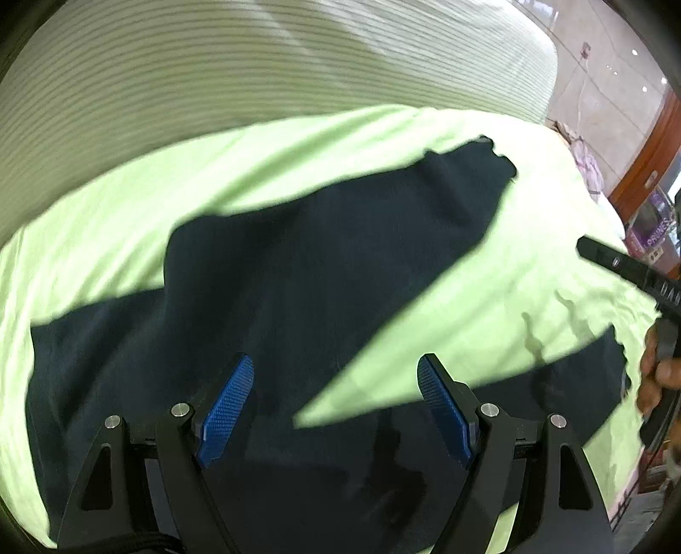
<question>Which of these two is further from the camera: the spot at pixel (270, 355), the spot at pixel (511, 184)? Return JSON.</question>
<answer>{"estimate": "spot at pixel (511, 184)"}</answer>
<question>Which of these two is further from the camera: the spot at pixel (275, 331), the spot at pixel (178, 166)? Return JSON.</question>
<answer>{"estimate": "spot at pixel (178, 166)"}</answer>
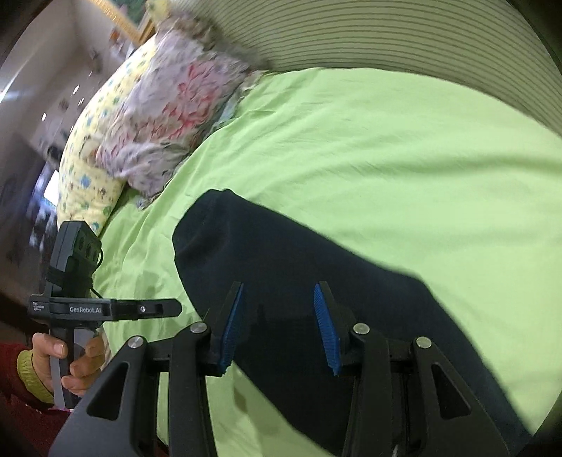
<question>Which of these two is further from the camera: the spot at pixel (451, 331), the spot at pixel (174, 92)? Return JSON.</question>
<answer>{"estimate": "spot at pixel (174, 92)"}</answer>
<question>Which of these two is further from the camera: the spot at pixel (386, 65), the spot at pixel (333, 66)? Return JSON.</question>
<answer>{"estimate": "spot at pixel (333, 66)"}</answer>
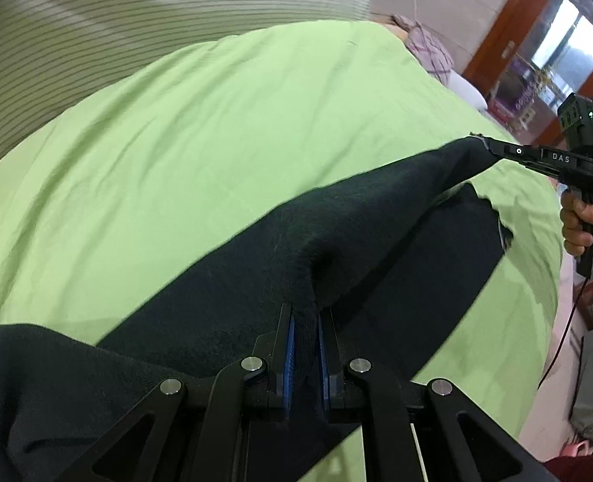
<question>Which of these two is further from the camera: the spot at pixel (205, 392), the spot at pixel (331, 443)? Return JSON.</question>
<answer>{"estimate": "spot at pixel (331, 443)"}</answer>
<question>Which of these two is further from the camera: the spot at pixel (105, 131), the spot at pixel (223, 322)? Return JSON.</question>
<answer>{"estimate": "spot at pixel (105, 131)"}</answer>
